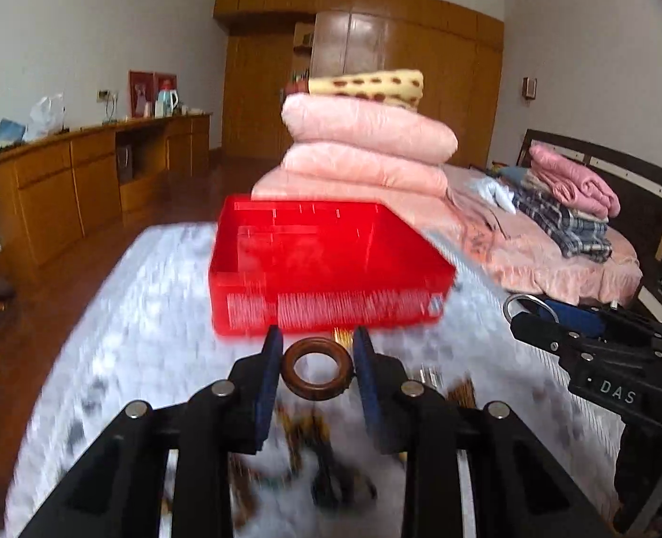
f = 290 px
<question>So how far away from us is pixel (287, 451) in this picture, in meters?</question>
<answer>0.17 m</answer>
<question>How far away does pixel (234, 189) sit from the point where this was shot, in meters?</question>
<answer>2.30 m</answer>
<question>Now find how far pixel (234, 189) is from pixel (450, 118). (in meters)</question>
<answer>2.61 m</answer>
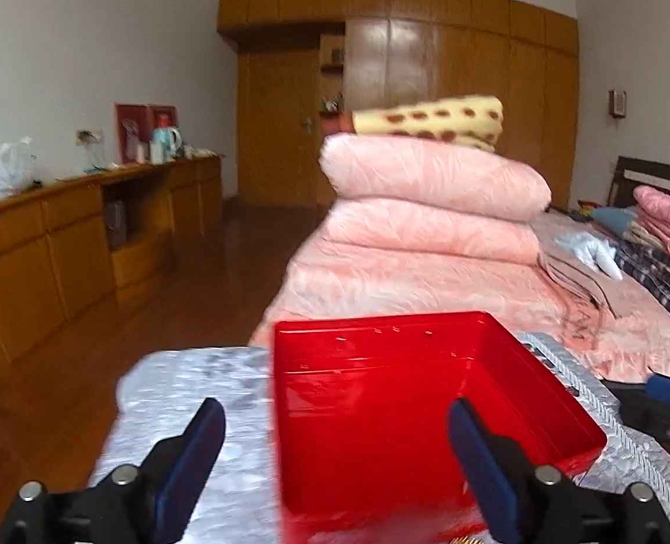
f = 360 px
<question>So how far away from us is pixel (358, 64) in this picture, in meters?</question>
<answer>2.98 m</answer>
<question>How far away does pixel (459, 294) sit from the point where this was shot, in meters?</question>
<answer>0.78 m</answer>
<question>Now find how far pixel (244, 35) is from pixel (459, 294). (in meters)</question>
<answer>3.83 m</answer>
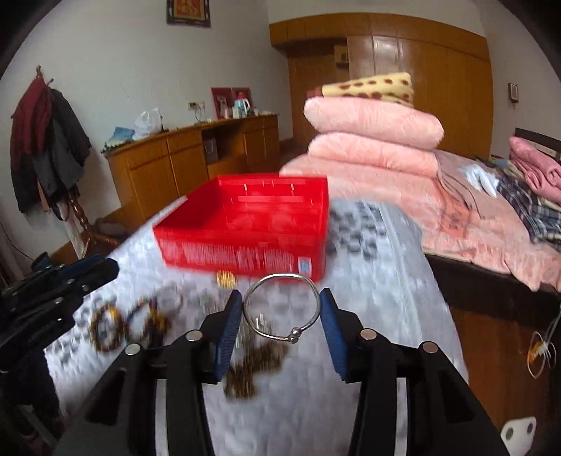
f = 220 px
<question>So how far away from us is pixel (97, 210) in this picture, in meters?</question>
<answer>1.36 m</answer>
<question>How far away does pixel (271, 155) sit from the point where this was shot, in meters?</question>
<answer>2.75 m</answer>
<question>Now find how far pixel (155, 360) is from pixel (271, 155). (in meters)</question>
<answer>2.94 m</answer>
